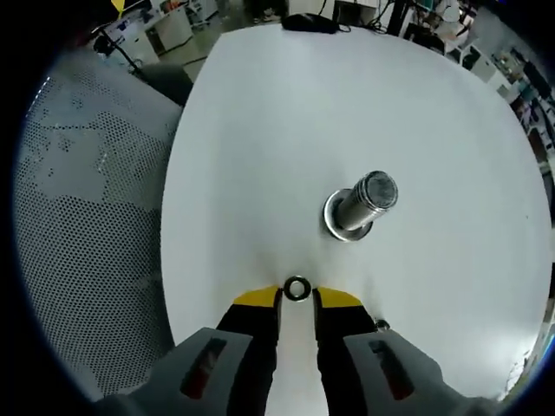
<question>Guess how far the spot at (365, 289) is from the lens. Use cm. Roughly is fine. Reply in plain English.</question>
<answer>The camera sees the spot at (365, 289) at a depth of 12 cm.</answer>
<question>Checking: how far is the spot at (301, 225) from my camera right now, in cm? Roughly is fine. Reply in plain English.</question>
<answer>Relative to the camera, the spot at (301, 225) sits at a depth of 14 cm.</answer>
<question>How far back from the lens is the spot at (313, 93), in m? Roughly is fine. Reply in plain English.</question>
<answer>The range from the camera to the spot at (313, 93) is 0.17 m.</answer>
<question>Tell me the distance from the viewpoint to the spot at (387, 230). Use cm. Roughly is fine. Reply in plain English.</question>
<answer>The camera sees the spot at (387, 230) at a depth of 13 cm.</answer>
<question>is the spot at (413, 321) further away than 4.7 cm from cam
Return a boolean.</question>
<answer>True</answer>
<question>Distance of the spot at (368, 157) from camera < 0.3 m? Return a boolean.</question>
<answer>True</answer>
